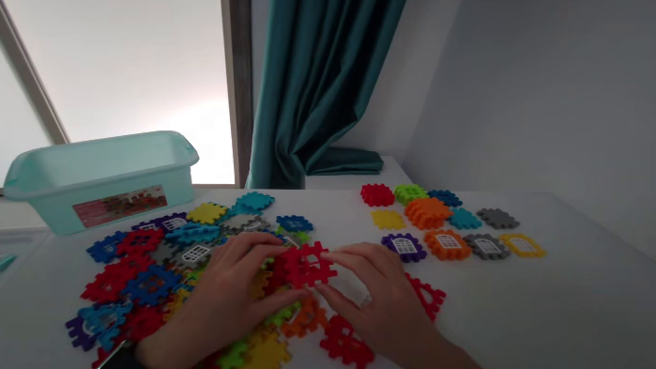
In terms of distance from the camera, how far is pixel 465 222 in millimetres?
563

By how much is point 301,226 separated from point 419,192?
0.253 metres

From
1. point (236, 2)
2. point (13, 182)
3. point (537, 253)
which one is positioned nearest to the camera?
point (13, 182)

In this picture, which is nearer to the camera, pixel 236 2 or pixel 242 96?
pixel 236 2

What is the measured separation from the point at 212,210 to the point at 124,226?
0.430ft

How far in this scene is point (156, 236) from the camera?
0.439 m

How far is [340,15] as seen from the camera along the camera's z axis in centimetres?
71.1

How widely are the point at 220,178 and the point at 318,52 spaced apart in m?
1.017

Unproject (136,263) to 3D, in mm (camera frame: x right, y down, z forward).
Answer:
(-250, 134, 402)

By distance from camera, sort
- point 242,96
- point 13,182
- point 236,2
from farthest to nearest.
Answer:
1. point 242,96
2. point 236,2
3. point 13,182

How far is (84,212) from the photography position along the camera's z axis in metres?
0.424

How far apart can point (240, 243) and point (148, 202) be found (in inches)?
9.90

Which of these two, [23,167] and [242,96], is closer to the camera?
[23,167]

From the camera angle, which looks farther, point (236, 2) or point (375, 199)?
point (236, 2)

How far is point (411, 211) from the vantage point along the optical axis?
54.7 centimetres

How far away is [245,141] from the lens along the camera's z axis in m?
1.182

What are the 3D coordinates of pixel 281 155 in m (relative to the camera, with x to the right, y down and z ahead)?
(-0.183, -0.148, 1.138)

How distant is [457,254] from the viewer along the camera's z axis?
0.482 m

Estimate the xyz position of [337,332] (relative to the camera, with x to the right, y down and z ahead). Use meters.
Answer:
(0.008, 0.211, 0.378)

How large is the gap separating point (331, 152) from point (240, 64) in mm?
587

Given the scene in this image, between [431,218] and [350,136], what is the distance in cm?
75.5

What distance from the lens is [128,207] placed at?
0.459m

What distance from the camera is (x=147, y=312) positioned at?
360 mm
